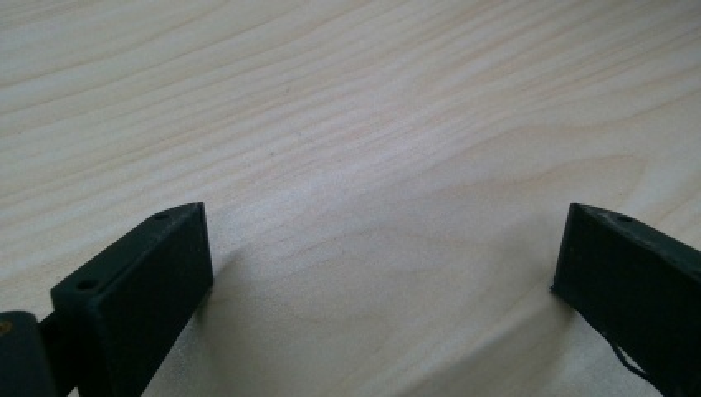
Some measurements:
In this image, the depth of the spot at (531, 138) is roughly 117 millimetres.
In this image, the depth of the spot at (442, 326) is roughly 92 millimetres.
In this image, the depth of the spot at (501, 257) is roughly 100 millimetres.
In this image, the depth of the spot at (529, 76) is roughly 128 millimetres.
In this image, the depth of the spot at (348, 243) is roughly 102 millimetres.
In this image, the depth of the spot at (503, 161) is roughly 113 millimetres.
